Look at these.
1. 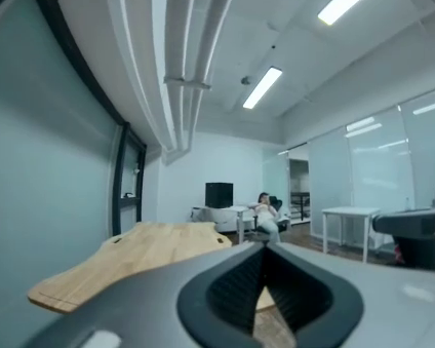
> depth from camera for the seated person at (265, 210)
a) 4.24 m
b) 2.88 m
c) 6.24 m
b)
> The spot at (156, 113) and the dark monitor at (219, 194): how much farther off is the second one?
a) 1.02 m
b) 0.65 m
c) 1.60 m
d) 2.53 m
a)
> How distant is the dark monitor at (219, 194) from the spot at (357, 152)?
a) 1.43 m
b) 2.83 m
b)
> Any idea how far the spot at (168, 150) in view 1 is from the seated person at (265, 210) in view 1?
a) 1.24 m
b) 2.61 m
b)
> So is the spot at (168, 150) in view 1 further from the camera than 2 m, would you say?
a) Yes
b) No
a)
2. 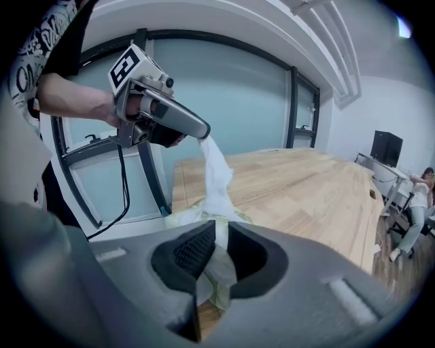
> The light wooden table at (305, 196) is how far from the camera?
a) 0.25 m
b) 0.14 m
a)
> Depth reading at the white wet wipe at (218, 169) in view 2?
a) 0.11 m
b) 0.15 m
b)
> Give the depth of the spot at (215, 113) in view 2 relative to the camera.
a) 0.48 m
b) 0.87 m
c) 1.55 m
b)
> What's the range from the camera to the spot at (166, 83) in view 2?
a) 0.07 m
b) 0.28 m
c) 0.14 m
c)
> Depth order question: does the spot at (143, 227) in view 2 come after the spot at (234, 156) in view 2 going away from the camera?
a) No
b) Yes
b)
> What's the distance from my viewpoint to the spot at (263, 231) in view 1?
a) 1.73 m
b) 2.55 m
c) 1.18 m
b)
